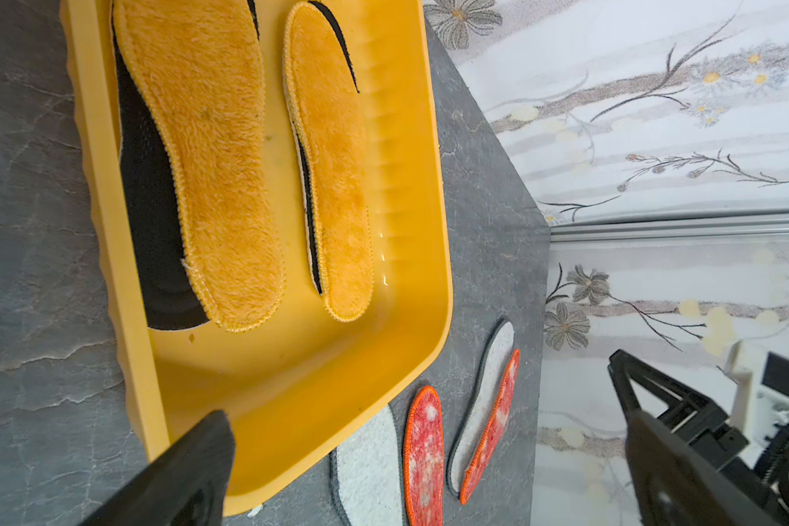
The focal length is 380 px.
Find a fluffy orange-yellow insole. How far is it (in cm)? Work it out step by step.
Location: (182, 19)
Edge pixels: (159, 132), (264, 100)
Size in pixels = √((264 − 159)² + (132 − 100)²) = 110 px
True size ≈ 6.2 cm
Distance = focal length × true size / size in pixels = 380 × 6.2 / 110 = 21.4 cm
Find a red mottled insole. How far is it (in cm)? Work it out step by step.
Location: (501, 409)
Edge pixels: (464, 504), (519, 363)
Size in pixels = √((519 − 464)² + (504 − 363)²) = 151 px
True size ≈ 22.9 cm
Distance = focal length × true size / size in pixels = 380 × 22.9 / 151 = 57.6 cm
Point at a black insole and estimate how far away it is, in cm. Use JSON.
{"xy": [174, 310], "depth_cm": 21.0}
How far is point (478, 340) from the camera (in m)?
0.56
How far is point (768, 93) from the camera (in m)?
0.56
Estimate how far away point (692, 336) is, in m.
0.77
